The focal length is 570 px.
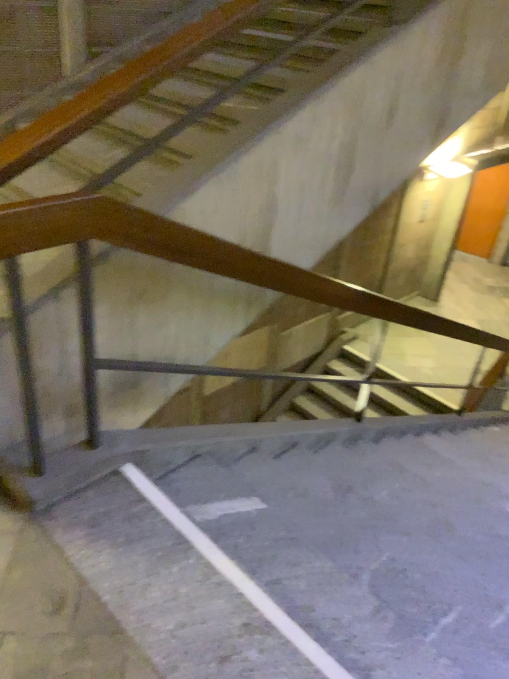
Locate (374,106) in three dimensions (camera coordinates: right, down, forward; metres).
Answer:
(0.51, -0.97, 2.43)

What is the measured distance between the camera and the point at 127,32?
12.4ft

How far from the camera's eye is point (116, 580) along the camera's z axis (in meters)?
1.55

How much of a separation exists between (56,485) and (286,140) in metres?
1.47

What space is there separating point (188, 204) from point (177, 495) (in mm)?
1018

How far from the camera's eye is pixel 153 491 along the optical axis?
1.83 meters

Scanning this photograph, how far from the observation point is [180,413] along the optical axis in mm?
2406

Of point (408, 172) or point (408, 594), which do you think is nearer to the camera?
point (408, 594)

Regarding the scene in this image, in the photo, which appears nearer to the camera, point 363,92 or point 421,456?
point 363,92

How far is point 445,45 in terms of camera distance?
2.62 meters

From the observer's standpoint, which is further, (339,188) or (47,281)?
(339,188)

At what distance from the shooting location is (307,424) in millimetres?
3029

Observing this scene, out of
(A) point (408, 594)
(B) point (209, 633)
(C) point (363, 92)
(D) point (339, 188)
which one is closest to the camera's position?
(B) point (209, 633)

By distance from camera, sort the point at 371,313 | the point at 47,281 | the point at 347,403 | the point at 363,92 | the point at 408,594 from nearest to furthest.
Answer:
the point at 47,281
the point at 408,594
the point at 363,92
the point at 371,313
the point at 347,403

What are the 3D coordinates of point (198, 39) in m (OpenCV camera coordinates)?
(-0.17, -0.91, 1.77)

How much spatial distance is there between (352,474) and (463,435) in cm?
209

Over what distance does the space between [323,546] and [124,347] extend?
39.3 inches

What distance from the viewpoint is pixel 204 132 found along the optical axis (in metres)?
3.00

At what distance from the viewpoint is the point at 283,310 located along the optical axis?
2684 mm

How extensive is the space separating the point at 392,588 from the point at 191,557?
0.75 meters

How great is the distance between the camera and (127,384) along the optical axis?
214 cm

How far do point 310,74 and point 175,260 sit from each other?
188cm

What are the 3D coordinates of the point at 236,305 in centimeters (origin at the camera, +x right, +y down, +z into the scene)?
(-7, -11, 238)
